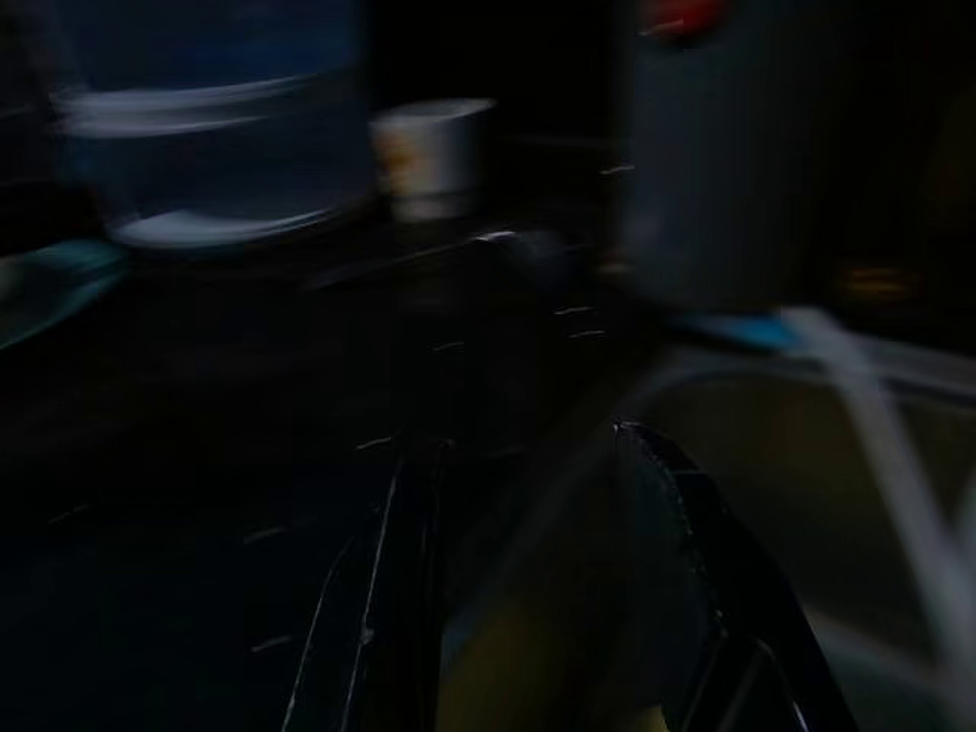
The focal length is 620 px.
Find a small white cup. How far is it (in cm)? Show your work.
Location: (429, 141)
Endpoints: (380, 160), (478, 160)
Size in pixels = 478 − 380 = 98 px
Actual size ≈ 8.3 cm
Distance = focal length × actual size ÷ size in pixels = 620 × 8.3 ÷ 98 = 52.5 cm
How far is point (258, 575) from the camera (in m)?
0.22
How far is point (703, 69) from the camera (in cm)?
28.8
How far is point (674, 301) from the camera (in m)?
0.36
